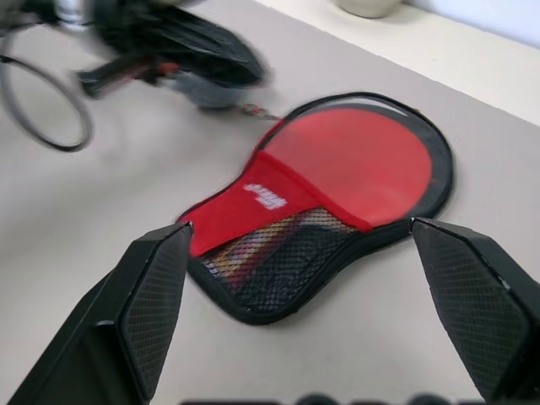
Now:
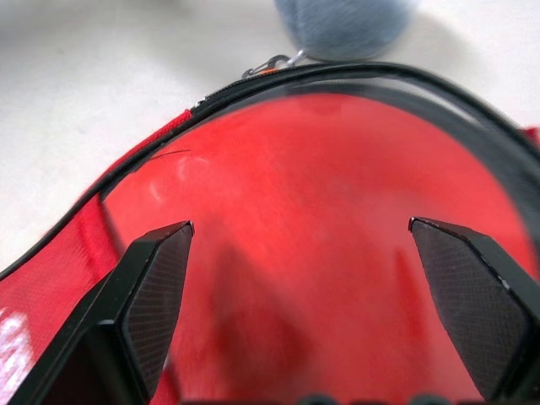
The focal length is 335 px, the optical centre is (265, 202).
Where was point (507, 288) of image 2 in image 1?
on the gripper
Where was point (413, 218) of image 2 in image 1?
on the gripper
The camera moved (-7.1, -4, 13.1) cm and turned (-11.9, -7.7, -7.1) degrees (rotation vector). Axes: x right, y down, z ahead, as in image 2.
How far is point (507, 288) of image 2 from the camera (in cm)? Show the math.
Match in image 1: it moves with the camera, so can't triangulate
Depth by eye: about 6.4 cm
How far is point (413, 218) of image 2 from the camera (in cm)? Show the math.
Match in image 1: it moves with the camera, so can't triangulate
Depth by eye: about 10.3 cm
